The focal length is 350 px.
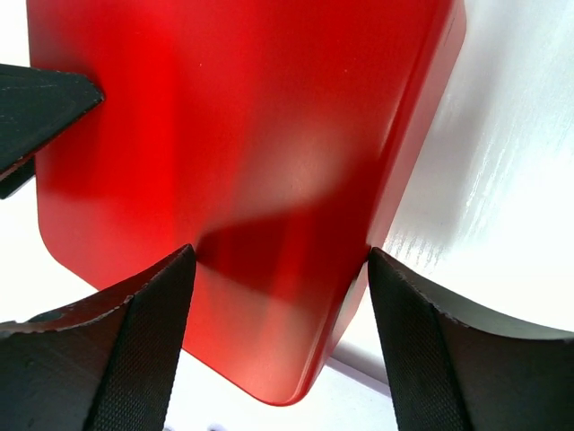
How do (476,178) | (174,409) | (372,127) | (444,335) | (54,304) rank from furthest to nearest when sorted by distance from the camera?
(54,304), (174,409), (476,178), (372,127), (444,335)

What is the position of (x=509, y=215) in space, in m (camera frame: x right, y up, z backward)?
(0.094, 0.000, -0.148)

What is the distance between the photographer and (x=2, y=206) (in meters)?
0.356

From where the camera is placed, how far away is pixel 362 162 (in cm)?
10.6

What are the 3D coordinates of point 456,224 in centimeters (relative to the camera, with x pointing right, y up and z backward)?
(7.7, -0.4, -15.9)

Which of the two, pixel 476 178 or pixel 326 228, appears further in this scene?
pixel 476 178

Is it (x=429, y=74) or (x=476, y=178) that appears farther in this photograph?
(x=476, y=178)

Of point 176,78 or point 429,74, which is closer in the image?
point 429,74

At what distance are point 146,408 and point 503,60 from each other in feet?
0.566

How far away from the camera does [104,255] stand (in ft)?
0.601

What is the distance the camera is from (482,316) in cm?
8.2

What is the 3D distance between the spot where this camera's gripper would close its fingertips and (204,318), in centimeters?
4.4

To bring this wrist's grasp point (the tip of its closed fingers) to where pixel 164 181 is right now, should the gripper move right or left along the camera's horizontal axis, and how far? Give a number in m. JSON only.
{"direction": "left", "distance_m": 0.048}

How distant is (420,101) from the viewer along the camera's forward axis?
0.337ft

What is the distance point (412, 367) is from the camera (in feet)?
0.332

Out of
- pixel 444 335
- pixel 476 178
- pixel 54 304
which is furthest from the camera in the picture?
pixel 54 304

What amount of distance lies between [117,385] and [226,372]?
8.2 cm

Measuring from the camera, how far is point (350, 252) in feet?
0.375

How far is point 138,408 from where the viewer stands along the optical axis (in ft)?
0.306

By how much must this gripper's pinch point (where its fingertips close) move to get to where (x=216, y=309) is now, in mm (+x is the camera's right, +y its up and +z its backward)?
(-28, -22, 0)

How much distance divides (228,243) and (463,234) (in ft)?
0.345

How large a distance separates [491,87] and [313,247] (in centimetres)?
9.8

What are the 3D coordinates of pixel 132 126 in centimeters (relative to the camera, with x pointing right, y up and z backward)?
(-6.6, 3.7, -14.7)

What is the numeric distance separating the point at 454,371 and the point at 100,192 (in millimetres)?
167

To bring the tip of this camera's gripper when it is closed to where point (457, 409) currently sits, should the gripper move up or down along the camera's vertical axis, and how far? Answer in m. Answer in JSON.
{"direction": "down", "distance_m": 0.023}

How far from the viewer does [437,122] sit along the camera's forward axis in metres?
0.151

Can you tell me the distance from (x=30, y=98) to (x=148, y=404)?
124 mm
